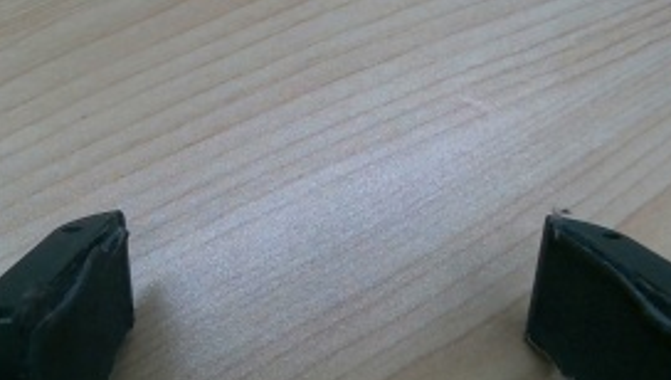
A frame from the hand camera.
Give an estimate of the distance between pixel column 482, row 319 and pixel column 366, row 302.
Options: 5.2 cm | 11.4 cm | 2.4 cm
2.4 cm
Which one's nearer, pixel column 358, row 112 or pixel column 321, row 317?
Options: pixel column 321, row 317 | pixel column 358, row 112
pixel column 321, row 317
Compute the depth difference, pixel column 561, row 107 minus pixel column 482, row 319.
Options: 12.7 cm | 6.0 cm | 2.9 cm
2.9 cm
